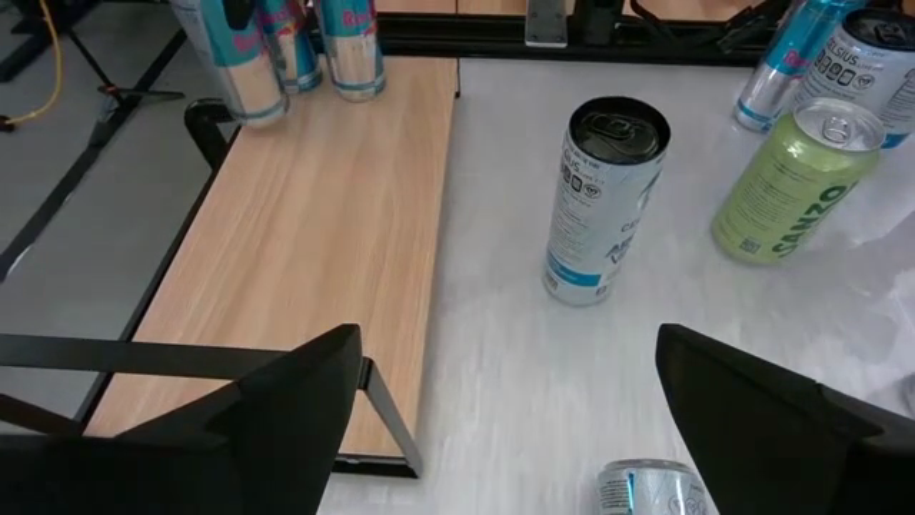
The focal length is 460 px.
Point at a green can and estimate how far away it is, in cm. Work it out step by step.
Location: (818, 155)
Endpoints: (761, 147), (829, 210)
Apparent size = sqrt((829 - 761)**2 + (210 - 147)**2) = 93 px
True size ~ 6.3 cm
Depth = focal length * true size / apparent size = 460 * 6.3 / 93 = 31.2 cm
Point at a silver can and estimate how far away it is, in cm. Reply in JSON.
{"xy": [649, 487], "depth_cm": 23.9}
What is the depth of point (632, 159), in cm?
23.9
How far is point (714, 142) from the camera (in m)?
0.471
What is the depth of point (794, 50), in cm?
42.1
